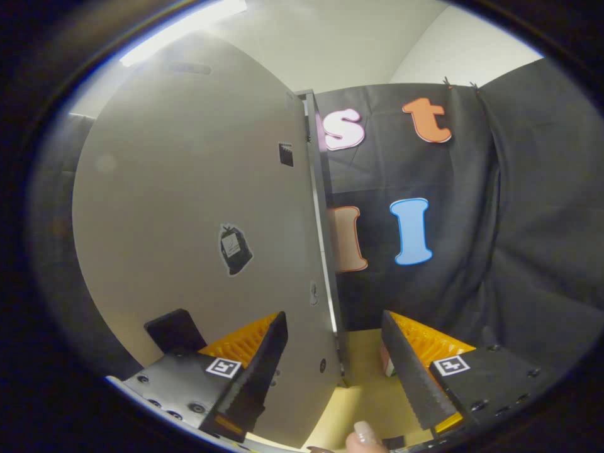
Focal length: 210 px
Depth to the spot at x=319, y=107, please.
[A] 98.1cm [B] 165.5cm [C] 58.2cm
[A]
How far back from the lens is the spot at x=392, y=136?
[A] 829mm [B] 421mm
[A]
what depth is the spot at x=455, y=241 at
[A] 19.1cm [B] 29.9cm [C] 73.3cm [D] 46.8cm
[C]
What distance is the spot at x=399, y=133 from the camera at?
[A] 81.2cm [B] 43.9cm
[A]
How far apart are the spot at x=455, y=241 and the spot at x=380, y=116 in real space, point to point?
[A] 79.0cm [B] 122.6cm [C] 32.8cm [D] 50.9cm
[A]
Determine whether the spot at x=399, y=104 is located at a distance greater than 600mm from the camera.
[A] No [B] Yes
[B]
